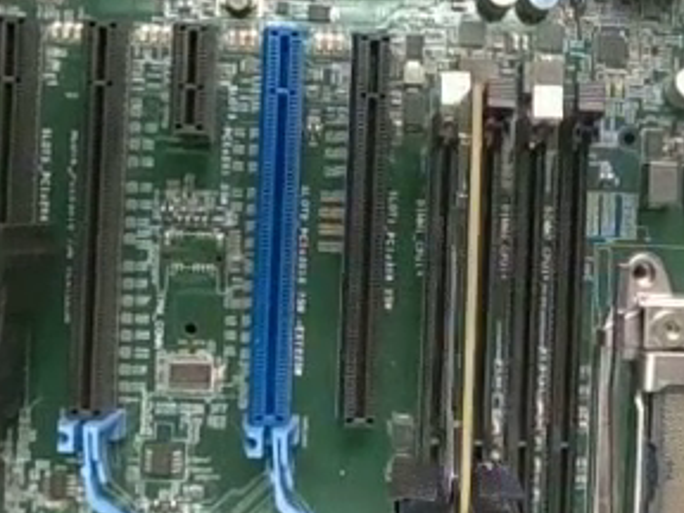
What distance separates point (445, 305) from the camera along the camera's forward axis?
8.77 inches

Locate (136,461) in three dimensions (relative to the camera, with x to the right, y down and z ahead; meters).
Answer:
(-0.048, 0.048, 0.225)

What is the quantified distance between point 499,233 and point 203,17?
8.7 centimetres

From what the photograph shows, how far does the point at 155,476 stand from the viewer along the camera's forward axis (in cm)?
22.5

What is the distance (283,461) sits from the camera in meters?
0.210

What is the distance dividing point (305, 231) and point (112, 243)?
4.5cm

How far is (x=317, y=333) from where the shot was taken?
0.224 m

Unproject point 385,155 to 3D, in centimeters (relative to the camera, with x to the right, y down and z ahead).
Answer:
(1.1, -2.4, 22.0)

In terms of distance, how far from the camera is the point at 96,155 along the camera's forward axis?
216 mm

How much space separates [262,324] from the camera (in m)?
0.213

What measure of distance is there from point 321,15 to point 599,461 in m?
0.126

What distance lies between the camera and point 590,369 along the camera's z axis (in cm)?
22.3

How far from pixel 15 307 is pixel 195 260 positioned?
0.138ft

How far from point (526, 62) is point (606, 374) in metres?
0.077

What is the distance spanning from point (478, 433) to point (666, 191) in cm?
7.3

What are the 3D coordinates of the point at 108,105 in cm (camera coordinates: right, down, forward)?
(-5.4, -3.5, 21.8)

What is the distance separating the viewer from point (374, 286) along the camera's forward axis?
0.720ft

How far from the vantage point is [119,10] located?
0.726ft
